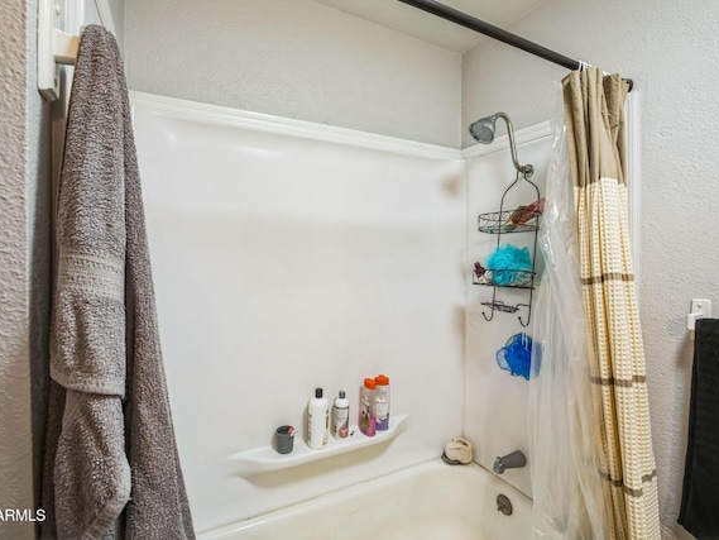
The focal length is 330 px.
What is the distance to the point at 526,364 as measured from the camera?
1.21 meters

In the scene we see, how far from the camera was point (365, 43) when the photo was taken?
145cm

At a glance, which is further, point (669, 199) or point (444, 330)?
point (444, 330)

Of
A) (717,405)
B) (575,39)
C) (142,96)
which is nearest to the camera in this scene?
(717,405)

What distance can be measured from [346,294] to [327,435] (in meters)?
0.55

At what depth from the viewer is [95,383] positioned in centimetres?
44

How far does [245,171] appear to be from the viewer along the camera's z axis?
1147 mm

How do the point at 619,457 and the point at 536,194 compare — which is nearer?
the point at 619,457

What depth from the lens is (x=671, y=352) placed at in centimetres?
97

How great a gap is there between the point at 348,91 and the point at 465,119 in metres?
0.65

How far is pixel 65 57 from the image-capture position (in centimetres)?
49

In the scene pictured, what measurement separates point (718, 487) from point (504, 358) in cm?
60

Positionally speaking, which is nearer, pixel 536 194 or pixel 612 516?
pixel 612 516

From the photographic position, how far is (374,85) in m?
1.47

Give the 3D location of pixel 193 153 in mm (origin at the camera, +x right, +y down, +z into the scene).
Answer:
(-547, -384, 1079)

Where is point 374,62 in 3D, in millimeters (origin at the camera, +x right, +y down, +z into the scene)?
(68, -933, 1471)

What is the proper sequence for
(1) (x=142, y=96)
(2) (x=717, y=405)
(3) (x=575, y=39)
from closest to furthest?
1. (2) (x=717, y=405)
2. (1) (x=142, y=96)
3. (3) (x=575, y=39)

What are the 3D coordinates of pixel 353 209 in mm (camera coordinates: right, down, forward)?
(-26, -248, 1334)

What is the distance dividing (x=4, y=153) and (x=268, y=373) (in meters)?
0.96

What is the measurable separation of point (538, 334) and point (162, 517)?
104cm

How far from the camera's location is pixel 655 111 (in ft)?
3.28

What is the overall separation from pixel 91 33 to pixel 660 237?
144 cm

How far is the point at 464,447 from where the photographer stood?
60.1 inches
